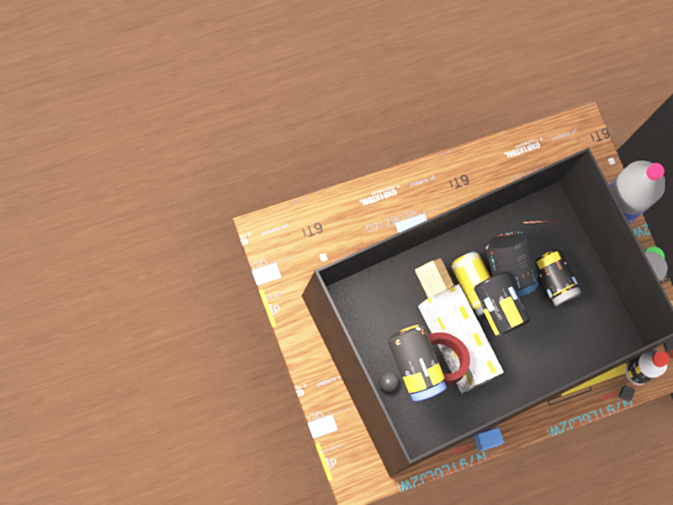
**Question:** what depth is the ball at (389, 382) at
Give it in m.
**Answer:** 3.33 meters.

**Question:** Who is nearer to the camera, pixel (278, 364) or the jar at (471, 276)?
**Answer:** The jar at (471, 276).

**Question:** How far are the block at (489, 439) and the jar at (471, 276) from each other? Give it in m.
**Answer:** 0.33 meters.

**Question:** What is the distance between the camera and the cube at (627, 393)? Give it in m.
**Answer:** 3.41 meters.

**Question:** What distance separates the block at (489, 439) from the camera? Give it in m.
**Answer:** 3.33 meters.

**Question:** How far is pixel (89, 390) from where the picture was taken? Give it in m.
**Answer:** 4.23 meters.

